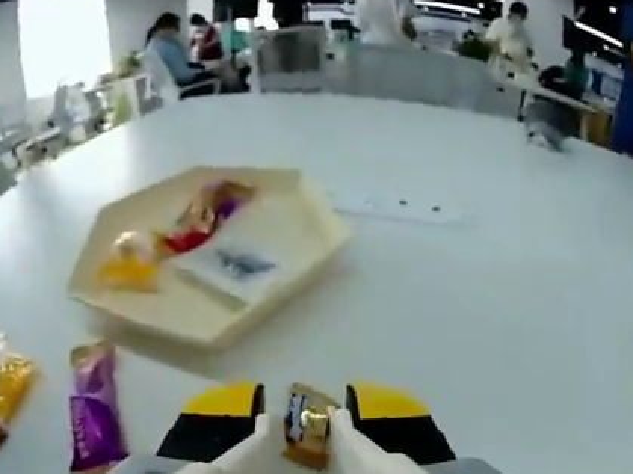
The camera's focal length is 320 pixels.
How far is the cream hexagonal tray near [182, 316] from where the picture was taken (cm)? 18.2 cm
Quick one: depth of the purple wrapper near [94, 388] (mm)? 125 mm
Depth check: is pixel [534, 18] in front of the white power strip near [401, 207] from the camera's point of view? no
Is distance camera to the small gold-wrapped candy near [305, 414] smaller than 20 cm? yes
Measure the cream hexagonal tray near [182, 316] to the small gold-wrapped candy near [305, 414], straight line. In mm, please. 107 mm
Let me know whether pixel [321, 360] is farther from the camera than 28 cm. no
